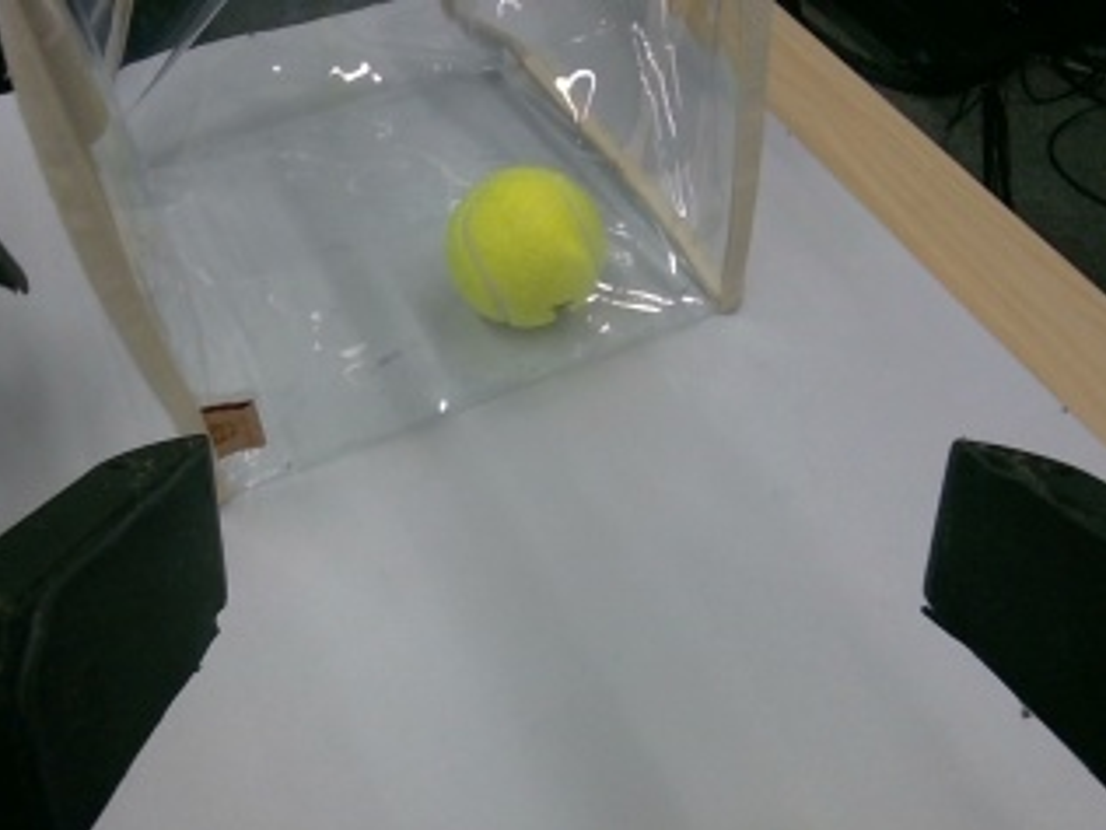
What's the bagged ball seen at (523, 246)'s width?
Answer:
6.5 centimetres
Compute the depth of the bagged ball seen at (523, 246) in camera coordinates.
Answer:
29.7 centimetres
